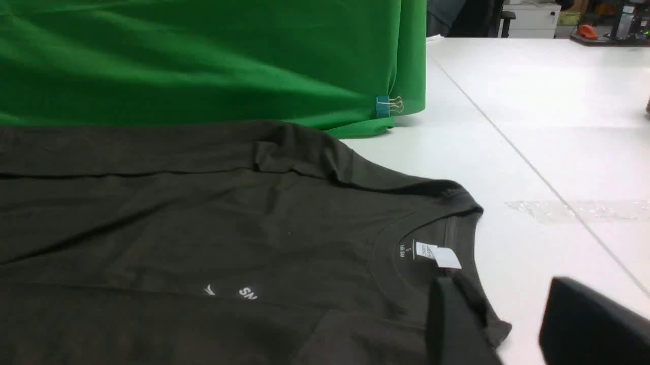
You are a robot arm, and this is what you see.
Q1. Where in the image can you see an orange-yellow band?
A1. No orange-yellow band in view, so I can't say.

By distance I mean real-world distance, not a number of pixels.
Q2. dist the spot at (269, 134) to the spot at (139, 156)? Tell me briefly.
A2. approx 17 cm

